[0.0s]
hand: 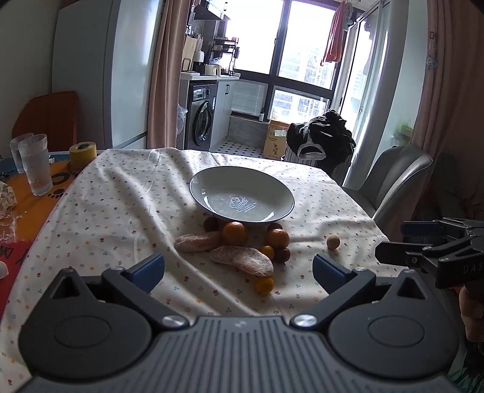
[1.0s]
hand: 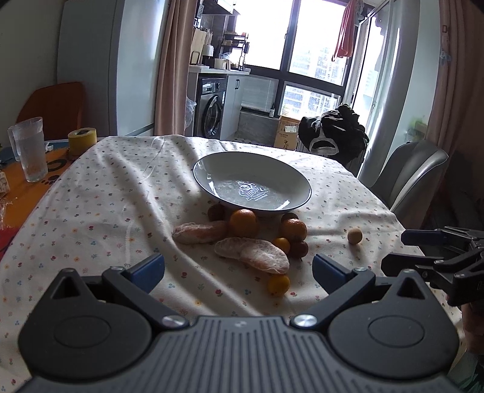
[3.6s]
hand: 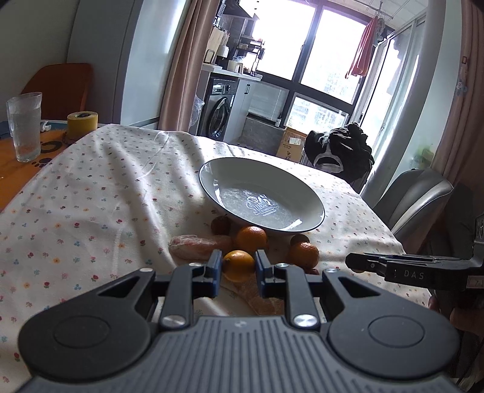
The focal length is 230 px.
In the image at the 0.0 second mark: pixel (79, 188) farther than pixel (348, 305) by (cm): 32.1
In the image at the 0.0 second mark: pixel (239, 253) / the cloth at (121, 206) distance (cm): 24.0
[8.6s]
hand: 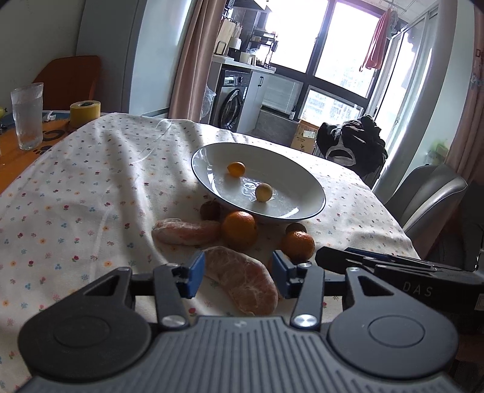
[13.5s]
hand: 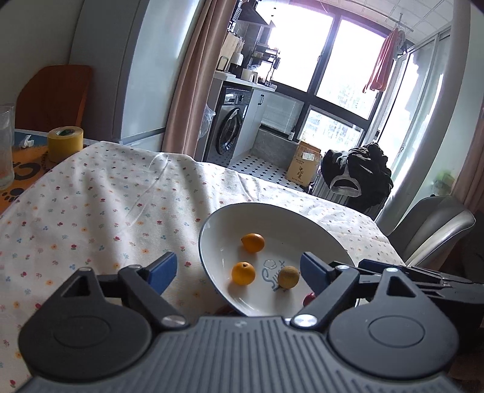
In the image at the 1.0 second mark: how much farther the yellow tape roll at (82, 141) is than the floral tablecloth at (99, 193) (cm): 10.2
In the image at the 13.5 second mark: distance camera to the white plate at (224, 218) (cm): 28.3
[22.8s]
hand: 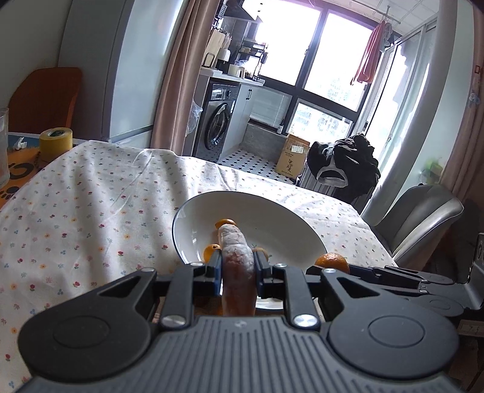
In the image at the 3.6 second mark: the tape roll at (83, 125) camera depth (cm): 38.9
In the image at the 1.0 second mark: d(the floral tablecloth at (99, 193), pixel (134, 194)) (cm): 6.6
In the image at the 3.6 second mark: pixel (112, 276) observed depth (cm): 18.9
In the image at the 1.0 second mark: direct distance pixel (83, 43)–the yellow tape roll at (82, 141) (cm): 78.7
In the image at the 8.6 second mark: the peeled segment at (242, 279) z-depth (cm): 19.8
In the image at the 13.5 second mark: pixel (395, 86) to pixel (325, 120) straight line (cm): 101.2
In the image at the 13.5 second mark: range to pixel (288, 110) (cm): 257.2
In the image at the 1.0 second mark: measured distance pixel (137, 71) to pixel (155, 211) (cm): 94.6
